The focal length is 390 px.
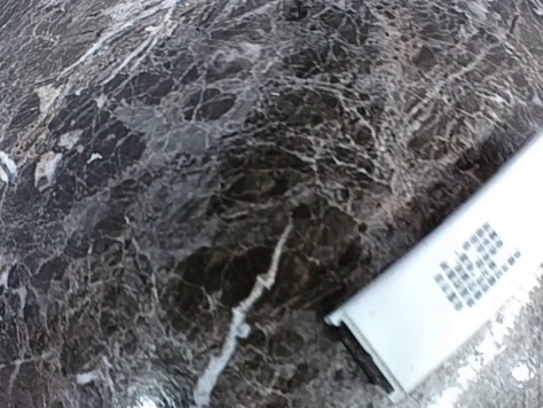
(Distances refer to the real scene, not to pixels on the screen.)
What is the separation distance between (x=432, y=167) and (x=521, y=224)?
0.04 metres

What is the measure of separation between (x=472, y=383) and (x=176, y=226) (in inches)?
4.48

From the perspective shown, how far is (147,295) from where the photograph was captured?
0.12 metres

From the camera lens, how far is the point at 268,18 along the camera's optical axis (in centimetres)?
15.3

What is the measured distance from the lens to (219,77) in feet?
0.48

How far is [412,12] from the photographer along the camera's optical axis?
0.15m

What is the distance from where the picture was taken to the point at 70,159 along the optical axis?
0.14m

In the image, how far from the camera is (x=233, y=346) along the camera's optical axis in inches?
4.64

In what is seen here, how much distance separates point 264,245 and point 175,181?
0.126 ft

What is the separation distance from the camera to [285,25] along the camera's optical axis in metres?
0.15

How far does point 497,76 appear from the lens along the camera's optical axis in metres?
0.14

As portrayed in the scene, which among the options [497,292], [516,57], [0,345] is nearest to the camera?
[497,292]

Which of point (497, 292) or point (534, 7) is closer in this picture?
point (497, 292)

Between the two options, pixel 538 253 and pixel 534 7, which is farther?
pixel 534 7

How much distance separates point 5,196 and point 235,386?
4.70 inches

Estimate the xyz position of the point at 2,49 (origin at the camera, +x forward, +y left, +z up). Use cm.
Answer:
(16.2, 13.9, 8.4)

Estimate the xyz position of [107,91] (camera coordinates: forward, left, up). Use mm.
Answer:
(148, 67, 47)
